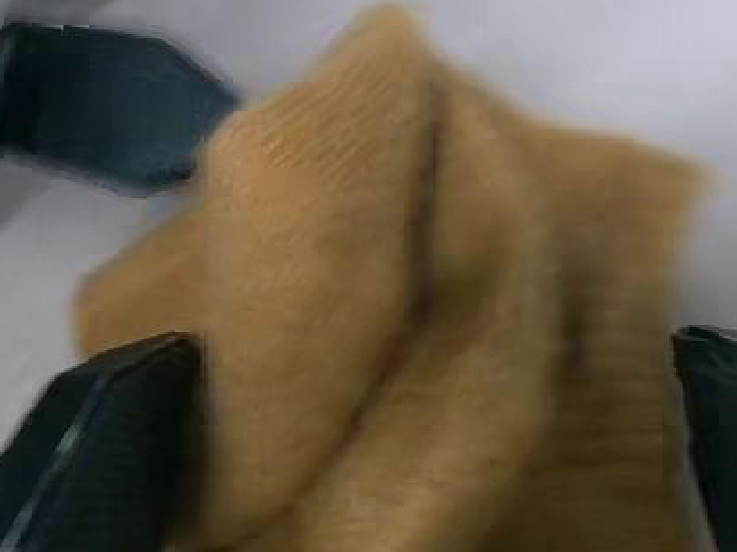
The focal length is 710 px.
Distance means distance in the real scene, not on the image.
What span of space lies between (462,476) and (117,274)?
70 mm

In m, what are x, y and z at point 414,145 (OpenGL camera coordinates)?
(0.006, 0.016, -0.088)

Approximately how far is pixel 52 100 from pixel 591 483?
122mm

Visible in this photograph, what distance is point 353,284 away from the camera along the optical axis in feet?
0.270

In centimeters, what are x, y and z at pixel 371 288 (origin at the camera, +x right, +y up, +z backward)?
(0.0, -0.1, -8.2)

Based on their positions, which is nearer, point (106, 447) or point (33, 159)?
point (106, 447)

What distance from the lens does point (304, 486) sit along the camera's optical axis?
8.2 cm

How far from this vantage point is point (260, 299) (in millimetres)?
85

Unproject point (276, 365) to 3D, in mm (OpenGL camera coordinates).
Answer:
(-11, -11, -83)

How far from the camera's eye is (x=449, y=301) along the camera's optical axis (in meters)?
0.085

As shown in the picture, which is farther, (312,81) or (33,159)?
(33,159)

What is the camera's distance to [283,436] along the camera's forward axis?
8.2cm

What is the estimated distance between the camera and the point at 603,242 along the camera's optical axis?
0.098 m

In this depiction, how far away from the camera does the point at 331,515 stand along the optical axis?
0.080 meters

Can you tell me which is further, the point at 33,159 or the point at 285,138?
the point at 33,159

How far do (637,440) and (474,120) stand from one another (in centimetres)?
4.5

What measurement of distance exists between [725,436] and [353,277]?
4.5 cm

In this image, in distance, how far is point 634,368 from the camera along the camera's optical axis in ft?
0.293

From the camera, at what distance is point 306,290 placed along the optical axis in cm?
8.3

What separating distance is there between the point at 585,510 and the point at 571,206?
4.2cm

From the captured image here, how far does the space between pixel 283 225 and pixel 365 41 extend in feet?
0.090
